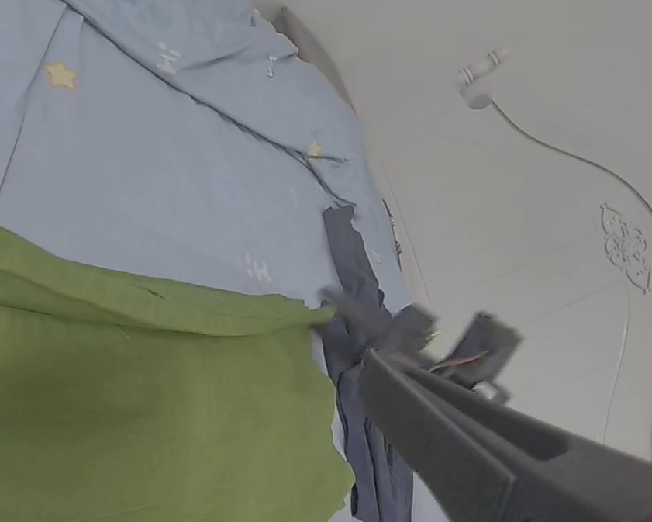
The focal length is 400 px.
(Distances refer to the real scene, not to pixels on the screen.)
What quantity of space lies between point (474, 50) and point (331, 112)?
82.5 cm

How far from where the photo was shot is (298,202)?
0.680 metres

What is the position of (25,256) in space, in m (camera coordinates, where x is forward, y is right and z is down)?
(0.140, -0.125, 0.003)

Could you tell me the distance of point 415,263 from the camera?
1.195 meters

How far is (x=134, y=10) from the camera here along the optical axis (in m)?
0.383

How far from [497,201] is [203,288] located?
0.983 meters

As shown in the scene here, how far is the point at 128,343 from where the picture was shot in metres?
0.258

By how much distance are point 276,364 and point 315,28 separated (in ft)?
5.208

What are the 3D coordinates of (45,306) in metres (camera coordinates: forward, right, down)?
(0.189, -0.151, 0.033)

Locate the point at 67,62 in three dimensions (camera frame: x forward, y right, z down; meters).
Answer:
(0.293, -0.236, -0.186)

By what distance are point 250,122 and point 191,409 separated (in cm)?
44.6

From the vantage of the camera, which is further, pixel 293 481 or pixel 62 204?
pixel 293 481

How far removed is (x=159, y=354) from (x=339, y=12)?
5.512 feet

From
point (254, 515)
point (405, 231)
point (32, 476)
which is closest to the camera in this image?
point (32, 476)

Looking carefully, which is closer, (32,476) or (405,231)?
(32,476)

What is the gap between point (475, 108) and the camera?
1.247 meters

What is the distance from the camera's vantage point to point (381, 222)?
114.6cm

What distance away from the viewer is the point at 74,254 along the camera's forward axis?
0.252m

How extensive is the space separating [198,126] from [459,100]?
1.066 m

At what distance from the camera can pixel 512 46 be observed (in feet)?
4.089

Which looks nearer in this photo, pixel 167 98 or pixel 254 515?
pixel 254 515

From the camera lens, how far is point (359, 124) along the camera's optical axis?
1.081 metres

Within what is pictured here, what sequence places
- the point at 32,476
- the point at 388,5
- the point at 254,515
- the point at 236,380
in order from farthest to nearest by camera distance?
the point at 388,5 → the point at 236,380 → the point at 254,515 → the point at 32,476
